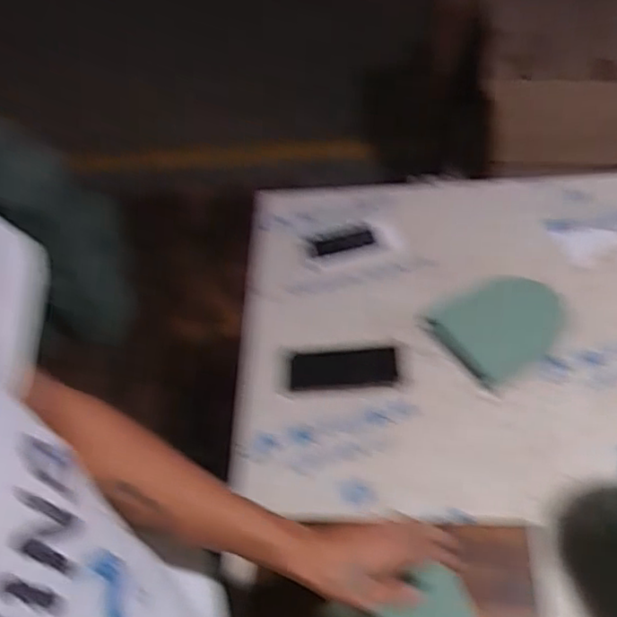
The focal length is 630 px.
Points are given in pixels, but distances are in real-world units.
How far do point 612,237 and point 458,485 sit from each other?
512 millimetres

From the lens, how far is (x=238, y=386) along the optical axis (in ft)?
2.782

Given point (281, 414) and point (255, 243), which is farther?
point (255, 243)

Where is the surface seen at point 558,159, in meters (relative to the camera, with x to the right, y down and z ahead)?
(0.595, -0.347, 1.519)

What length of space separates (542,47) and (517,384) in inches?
38.91

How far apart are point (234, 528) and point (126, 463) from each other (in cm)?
10.1

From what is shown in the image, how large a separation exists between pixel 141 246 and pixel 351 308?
41.96 inches

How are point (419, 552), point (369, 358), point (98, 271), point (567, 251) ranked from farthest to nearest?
1. point (98, 271)
2. point (567, 251)
3. point (369, 358)
4. point (419, 552)

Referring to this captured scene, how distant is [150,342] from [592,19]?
1256 millimetres

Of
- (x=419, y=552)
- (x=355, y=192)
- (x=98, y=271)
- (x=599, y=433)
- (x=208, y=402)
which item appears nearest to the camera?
(x=419, y=552)

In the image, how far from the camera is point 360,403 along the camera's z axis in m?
0.813

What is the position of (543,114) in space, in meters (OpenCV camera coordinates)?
(0.527, -0.426, 1.451)

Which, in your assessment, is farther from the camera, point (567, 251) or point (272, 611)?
point (567, 251)

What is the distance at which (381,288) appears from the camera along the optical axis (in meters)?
0.954

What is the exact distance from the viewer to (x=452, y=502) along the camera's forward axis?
69.4cm

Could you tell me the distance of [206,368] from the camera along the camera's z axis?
1556mm

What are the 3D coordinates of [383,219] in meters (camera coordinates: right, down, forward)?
(0.125, -0.141, 1.058)

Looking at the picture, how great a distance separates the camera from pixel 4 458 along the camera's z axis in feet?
0.884

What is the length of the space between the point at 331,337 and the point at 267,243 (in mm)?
214

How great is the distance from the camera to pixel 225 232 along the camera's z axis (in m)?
1.930

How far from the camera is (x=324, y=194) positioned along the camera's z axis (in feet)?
3.652

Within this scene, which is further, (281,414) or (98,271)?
(98,271)

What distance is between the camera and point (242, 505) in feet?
1.680
